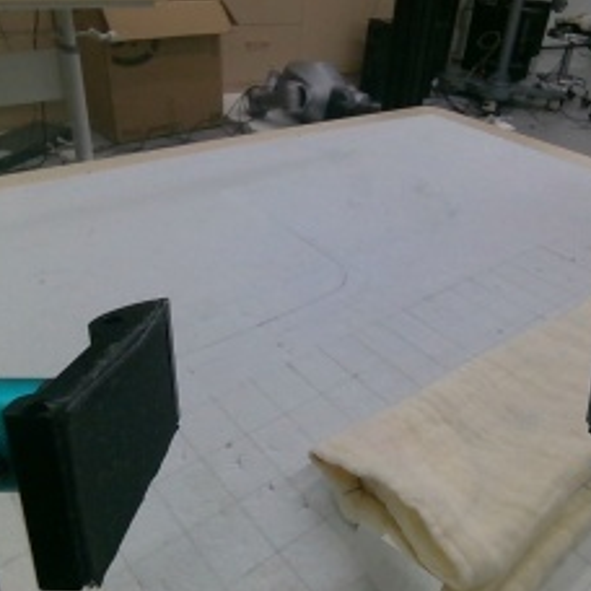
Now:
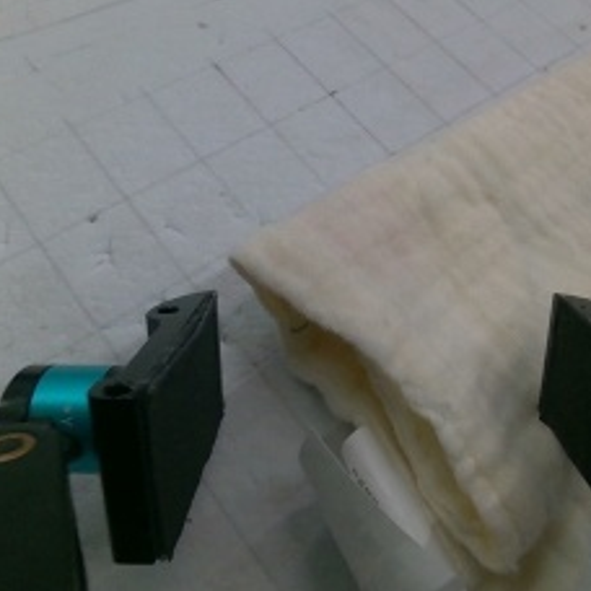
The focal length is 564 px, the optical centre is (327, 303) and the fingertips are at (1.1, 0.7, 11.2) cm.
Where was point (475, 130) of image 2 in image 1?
[435, 388]
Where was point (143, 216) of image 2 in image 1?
[256, 443]
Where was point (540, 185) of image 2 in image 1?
[474, 413]
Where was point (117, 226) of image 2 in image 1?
[243, 449]
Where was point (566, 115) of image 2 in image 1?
[485, 377]
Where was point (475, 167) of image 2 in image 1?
[437, 406]
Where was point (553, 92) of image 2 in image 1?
[477, 366]
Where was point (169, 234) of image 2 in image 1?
[271, 452]
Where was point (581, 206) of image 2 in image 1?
[499, 421]
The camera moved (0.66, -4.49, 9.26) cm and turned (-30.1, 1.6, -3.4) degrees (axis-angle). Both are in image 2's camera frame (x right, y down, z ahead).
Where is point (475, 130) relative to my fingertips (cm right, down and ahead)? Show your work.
In image 1: (435, 388)
Lens distortion: small
With the camera's turn undone = (435, 388) rotated by (30.1, -1.6, 3.4) degrees = (428, 87)
Disparity in x = 428 - 475 = -47 px
Pixels from centre = 428 - 327 = 101 px
Depth = (focal length * move right - pixels from centre * move ahead) / disparity = (564 * 0.66 - 101 * 9.26) / (-47) = (372.24 - 935.26) / (-47) = -563.02 / (-47) = 12.0 cm
Right of the camera = (x - centre x) * depth / focal length = (475 - 327) * 12.0 / 564 = 3.1 cm
Down from the camera = (y - centre y) * depth / focal length = (130 - 303) * 12.0 / 564 = -3.7 cm
From the fingertips = (right, down, depth) - fingertips = (3.1, -3.7, 12.0) - (1.1, 0.7, 11.2) = (2.0, -4.4, 0.8) cm
Is that point where the fingertips would close? no
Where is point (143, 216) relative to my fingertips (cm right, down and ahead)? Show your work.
In image 1: (256, 443)
Lens distortion: small
With the camera's turn undone = (256, 443) rotated by (30.1, -1.6, 3.4) degrees = (239, 135)
Disparity in x = 239 - 143 = 96 px
Pixels from centre = 239 - 327 = -88 px
Depth = (focal length * move right - pixels from centre * move ahead) / disparity = (564 * 0.66 - (-88) * 9.26) / 96 = (372.24 - (-814.88)) / 96 = 1187.12 / 96 = 12.4 cm
Right of the camera = (x - centre x) * depth / focal length = (143 - 327) * 12.4 / 564 = -4.0 cm
Down from the camera = (y - centre y) * depth / focal length = (216 - 303) * 12.4 / 564 = -1.9 cm
From the fingertips = (right, down, depth) - fingertips = (-4.0, -1.9, 12.4) - (1.1, 0.7, 11.2) = (-5.1, -2.6, 1.2) cm
Is that point where the fingertips would close? no
